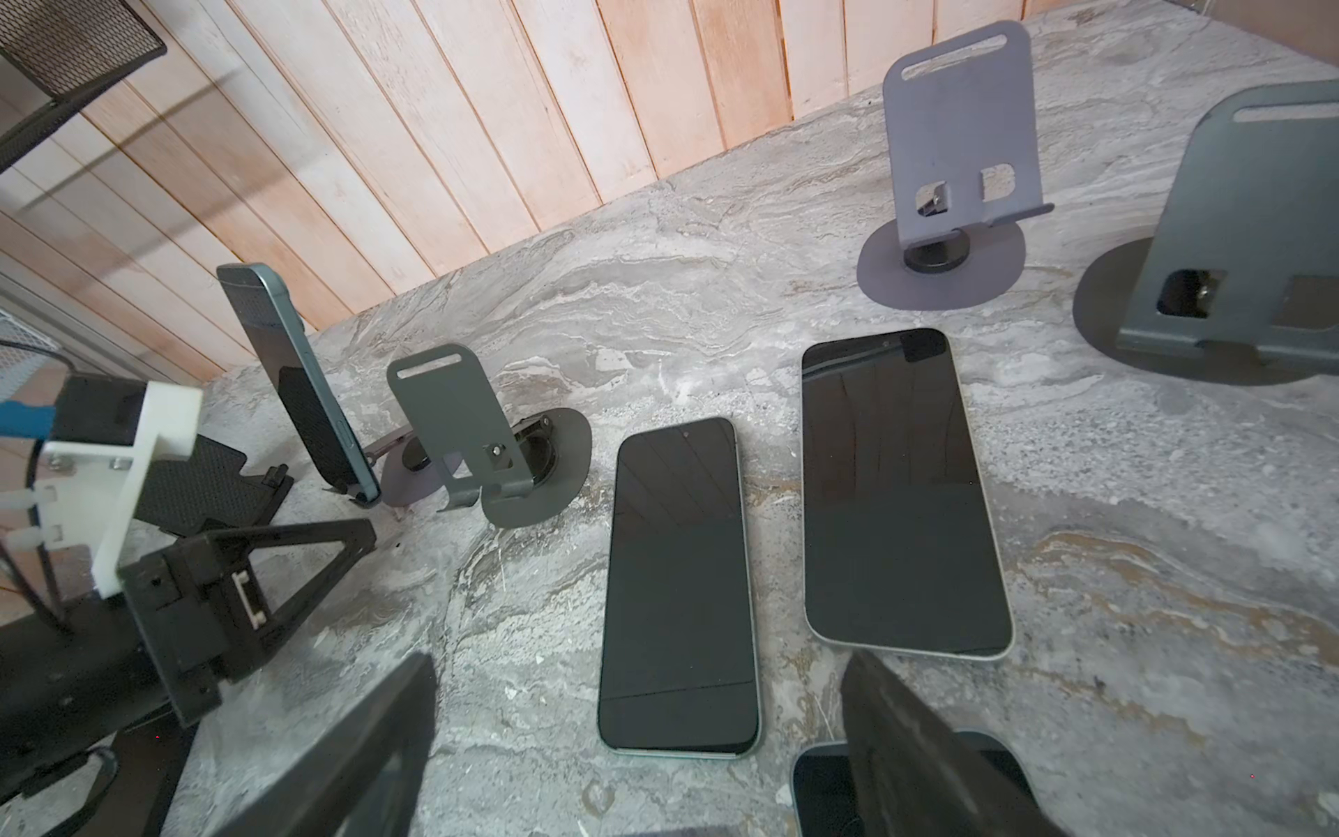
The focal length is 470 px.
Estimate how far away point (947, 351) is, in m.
0.23
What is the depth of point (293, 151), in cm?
47.4
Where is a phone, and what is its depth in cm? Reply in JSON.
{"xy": [681, 702], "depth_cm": 19.3}
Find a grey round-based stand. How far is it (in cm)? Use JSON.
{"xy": [1109, 280], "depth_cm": 22.7}
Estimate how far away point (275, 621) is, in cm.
23.5
